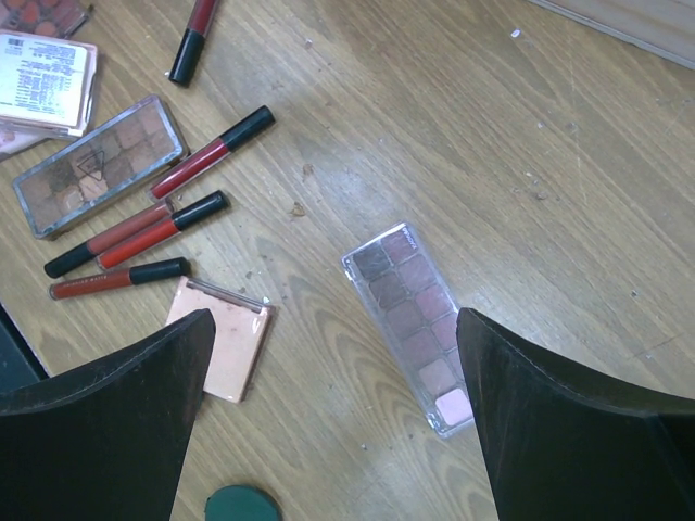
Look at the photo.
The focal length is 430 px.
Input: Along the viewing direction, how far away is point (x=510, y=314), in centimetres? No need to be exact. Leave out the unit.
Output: 27
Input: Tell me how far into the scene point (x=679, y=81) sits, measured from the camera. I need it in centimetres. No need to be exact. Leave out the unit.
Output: 27
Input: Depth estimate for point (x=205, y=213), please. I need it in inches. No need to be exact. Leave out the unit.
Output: 11
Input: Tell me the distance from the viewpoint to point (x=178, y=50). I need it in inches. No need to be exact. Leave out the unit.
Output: 12
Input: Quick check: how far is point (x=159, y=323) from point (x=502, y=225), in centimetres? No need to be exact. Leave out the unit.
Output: 24
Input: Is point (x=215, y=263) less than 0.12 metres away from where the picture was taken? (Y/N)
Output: N.
